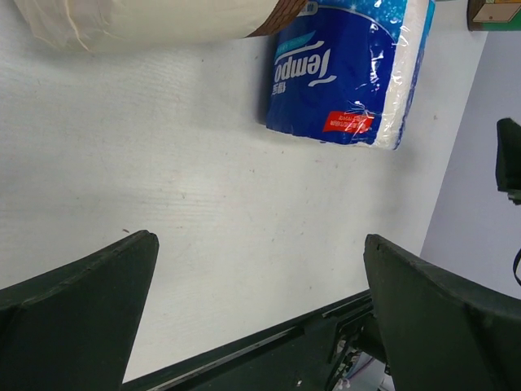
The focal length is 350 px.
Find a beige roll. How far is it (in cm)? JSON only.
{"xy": [98, 26], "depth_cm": 11.7}
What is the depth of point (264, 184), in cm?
32.4
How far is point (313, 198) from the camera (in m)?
0.392
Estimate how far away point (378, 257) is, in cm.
12.9
